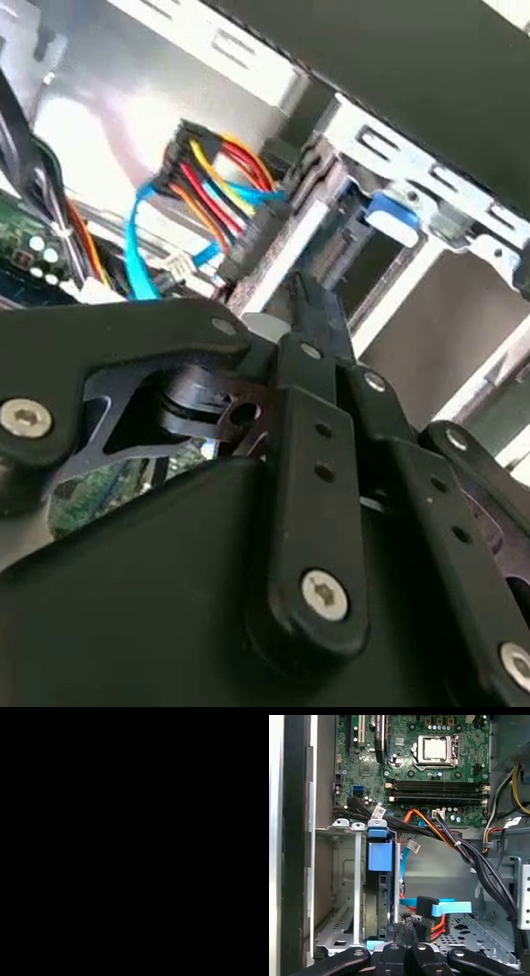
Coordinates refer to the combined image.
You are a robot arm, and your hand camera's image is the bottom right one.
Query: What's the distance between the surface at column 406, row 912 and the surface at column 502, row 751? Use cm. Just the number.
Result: 28.9
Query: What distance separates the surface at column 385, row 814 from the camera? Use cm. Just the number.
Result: 27.2
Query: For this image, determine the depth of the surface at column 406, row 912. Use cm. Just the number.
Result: 34.8
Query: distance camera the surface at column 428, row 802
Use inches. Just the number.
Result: 13.1
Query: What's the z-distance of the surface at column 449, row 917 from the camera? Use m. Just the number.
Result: 0.207
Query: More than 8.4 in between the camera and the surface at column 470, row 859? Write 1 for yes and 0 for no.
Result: 1
